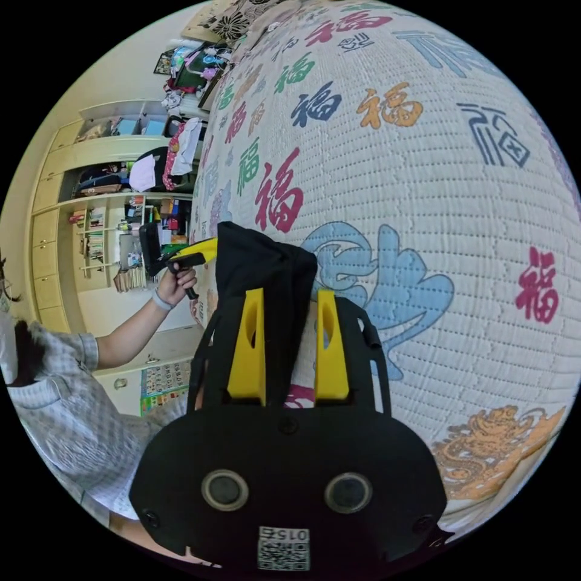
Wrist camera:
<question>What depth does the camera see pixel [172, 220] at?
[A] 3463 millimeters [B] 1868 millimeters</question>
<answer>B</answer>
<question>Pixel [365, 242] — depth?
[A] 121 millimeters [B] 71 millimeters</question>
<answer>A</answer>
<question>Depth reading at pixel [353, 173]?
[A] 59 millimeters [B] 115 millimeters</question>
<answer>B</answer>
<question>What's the depth to pixel [404, 221]?
[A] 49 millimeters [B] 96 millimeters</question>
<answer>B</answer>
<question>Pixel [186, 177]: more than 1800 millimeters from the lens or not?
[A] Yes [B] No</question>
<answer>B</answer>
